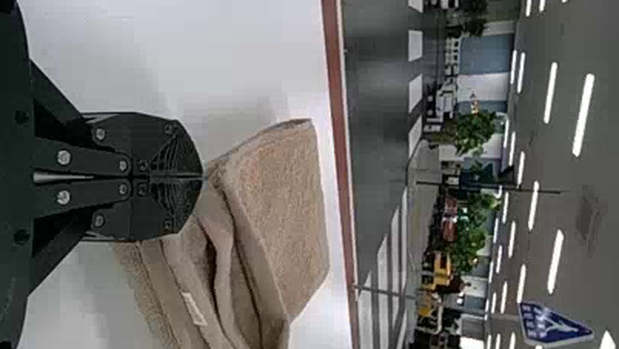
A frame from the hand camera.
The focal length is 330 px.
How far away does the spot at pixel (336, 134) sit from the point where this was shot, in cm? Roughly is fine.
285 centimetres

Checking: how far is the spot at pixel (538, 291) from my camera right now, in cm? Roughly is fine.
713 centimetres

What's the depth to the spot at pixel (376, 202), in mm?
4385 millimetres

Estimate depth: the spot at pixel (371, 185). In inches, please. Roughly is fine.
161 inches

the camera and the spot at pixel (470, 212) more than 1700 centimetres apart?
no

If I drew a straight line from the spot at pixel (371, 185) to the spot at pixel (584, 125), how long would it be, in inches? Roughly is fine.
147 inches

